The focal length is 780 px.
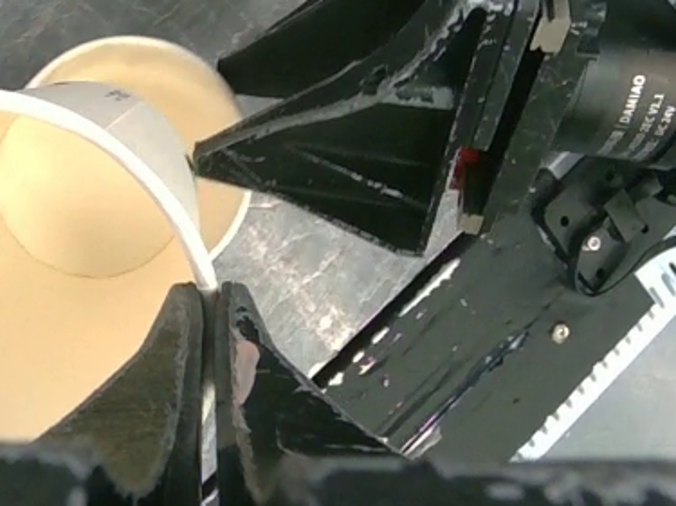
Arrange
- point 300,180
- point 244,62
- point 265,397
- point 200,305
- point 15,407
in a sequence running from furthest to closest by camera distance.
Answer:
point 244,62 > point 300,180 > point 15,407 > point 200,305 > point 265,397

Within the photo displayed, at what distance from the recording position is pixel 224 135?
0.792 feet

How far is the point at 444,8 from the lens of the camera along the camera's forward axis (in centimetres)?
18.2

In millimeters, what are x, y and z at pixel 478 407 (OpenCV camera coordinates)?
(77, 86, 461)

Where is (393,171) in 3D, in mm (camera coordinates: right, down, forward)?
(16, -24, 235)

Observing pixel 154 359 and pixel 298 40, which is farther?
pixel 298 40

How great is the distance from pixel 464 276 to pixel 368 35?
0.22 m

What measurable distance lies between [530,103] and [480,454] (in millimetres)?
307

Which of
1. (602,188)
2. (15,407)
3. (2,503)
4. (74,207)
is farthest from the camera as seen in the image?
(602,188)

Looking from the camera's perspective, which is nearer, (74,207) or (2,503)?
(2,503)

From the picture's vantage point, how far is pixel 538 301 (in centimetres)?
47.1

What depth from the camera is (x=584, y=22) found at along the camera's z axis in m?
0.18

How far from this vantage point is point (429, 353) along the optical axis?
0.45 m

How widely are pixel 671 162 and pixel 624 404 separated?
0.31m

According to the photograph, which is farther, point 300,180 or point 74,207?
point 300,180

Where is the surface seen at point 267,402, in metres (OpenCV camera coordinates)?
(-0.008, 0.017, 0.089)

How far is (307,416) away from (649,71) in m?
0.16

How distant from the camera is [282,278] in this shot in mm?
407

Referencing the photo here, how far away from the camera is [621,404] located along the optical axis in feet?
1.65

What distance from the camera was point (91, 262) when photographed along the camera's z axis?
0.20 meters

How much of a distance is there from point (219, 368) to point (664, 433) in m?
0.48

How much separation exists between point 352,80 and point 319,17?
0.192 feet

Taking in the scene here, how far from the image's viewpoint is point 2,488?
0.104 ft
